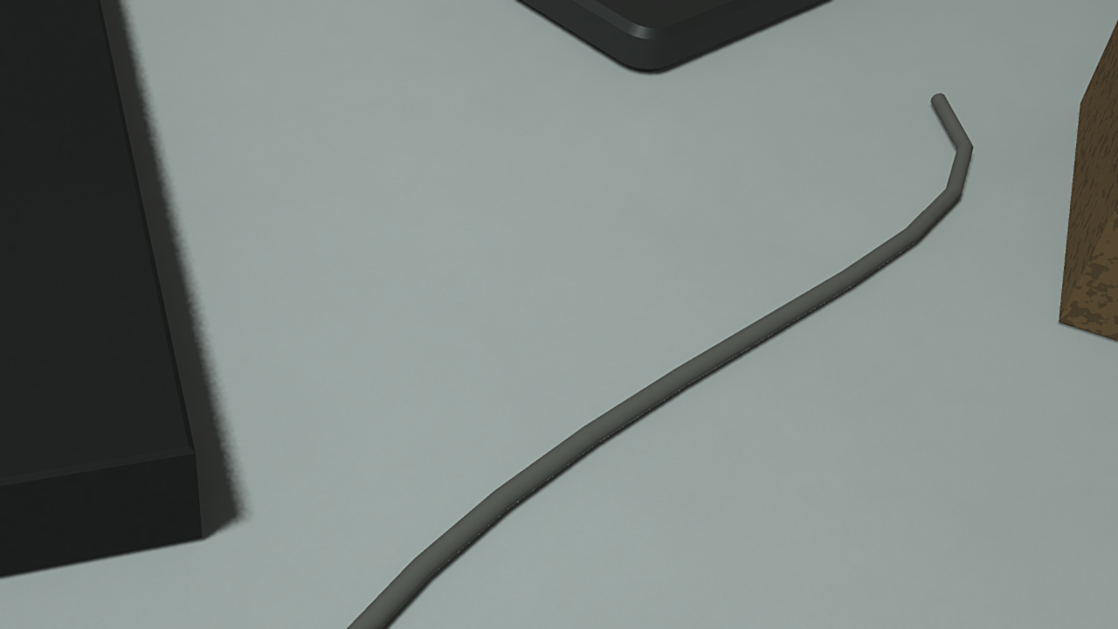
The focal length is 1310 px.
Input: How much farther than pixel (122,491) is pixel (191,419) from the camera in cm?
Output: 3.1 cm.
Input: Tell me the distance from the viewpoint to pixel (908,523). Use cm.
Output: 22.2 cm.
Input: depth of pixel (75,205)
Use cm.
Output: 22.4 cm.
